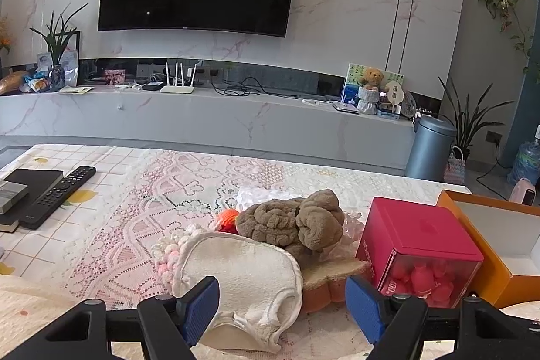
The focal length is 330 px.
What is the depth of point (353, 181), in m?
0.723
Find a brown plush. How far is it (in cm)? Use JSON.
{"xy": [307, 225], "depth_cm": 35.9}
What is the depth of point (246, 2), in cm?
160.9
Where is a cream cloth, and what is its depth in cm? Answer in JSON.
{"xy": [259, 278], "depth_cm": 32.6}
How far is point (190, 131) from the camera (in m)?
1.847
